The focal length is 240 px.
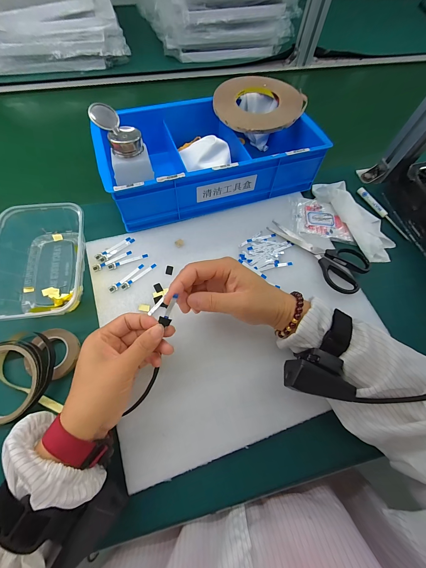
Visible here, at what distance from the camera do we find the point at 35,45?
1.776 feet

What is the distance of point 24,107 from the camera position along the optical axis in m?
0.62

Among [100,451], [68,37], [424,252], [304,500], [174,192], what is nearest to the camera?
[100,451]

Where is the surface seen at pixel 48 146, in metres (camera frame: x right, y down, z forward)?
(-0.467, -0.392, 0.693)

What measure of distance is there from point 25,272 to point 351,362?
44.8 centimetres

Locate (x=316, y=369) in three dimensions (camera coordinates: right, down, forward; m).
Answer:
(0.107, 0.088, 0.251)

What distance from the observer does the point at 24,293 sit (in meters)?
0.35

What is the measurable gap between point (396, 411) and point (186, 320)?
10.19 inches

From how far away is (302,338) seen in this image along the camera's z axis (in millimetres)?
266

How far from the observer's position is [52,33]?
543 mm

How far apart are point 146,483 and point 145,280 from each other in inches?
9.52

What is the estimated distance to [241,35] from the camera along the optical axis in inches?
24.86

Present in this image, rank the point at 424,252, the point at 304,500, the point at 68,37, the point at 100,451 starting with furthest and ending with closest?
the point at 68,37, the point at 424,252, the point at 304,500, the point at 100,451

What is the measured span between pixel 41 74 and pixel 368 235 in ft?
2.66

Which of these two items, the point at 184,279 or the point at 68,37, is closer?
the point at 184,279

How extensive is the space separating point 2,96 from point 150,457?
84.5cm

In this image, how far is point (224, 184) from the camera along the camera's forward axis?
382 millimetres

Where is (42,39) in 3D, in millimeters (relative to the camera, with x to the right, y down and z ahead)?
(-375, -538, 535)

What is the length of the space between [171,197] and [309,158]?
0.23 m

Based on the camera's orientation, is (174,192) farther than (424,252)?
No

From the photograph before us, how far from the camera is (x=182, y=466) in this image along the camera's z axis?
272 millimetres

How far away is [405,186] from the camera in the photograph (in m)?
0.43

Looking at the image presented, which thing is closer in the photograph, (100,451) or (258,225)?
(100,451)
